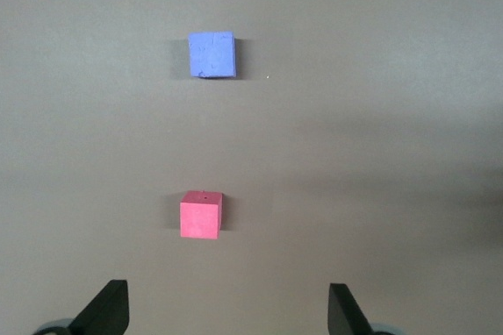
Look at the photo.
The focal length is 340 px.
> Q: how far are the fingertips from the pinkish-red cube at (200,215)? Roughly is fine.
378 mm.
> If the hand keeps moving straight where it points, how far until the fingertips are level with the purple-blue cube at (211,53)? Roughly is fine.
330 mm.
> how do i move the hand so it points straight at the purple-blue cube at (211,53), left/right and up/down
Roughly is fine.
44 mm to the left and 202 mm up.
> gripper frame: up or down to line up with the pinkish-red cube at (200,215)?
Down.
